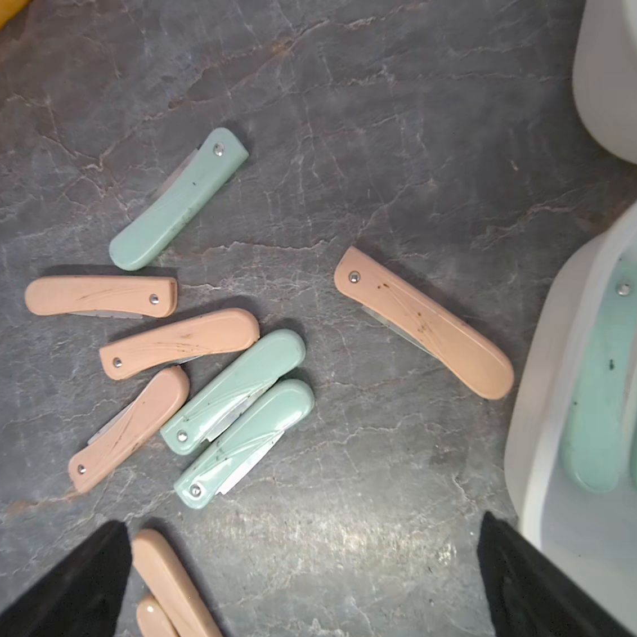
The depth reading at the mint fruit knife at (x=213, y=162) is 208 millimeters.
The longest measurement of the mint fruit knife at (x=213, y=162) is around 97 millimeters.
